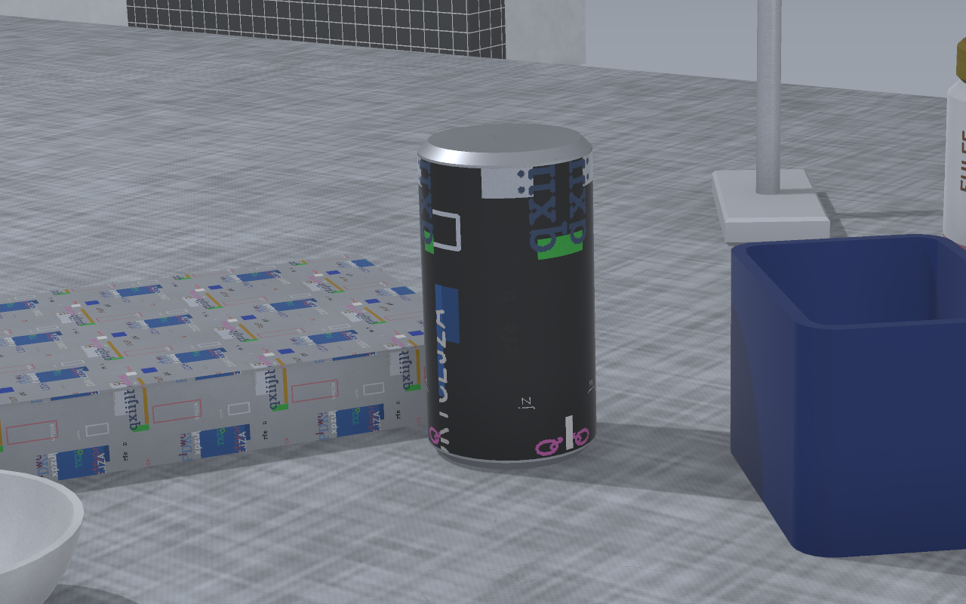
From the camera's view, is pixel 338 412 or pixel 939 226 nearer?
pixel 338 412

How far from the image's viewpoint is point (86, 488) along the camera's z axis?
0.77 m

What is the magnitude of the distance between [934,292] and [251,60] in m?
1.10

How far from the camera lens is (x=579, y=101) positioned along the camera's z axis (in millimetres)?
1545

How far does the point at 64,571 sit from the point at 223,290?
0.968 feet

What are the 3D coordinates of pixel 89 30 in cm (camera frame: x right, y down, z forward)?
(-38.9, -26.8, 201.6)

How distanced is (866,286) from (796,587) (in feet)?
0.53

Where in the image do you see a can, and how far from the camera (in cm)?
(508,294), 75.1 cm

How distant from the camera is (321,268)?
0.94 metres

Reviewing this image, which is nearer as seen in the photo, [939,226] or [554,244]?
[554,244]

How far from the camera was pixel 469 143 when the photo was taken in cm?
75.9

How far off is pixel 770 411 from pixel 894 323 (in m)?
0.07

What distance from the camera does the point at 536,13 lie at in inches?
233.28

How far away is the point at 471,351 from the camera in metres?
0.76

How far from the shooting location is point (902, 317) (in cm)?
78.5

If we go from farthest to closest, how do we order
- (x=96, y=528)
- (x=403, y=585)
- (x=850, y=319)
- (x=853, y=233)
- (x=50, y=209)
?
(x=50, y=209), (x=853, y=233), (x=850, y=319), (x=96, y=528), (x=403, y=585)

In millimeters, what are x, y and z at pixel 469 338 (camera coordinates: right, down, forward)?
(-5, 14, 759)

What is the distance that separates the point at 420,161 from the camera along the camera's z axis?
76.1 cm
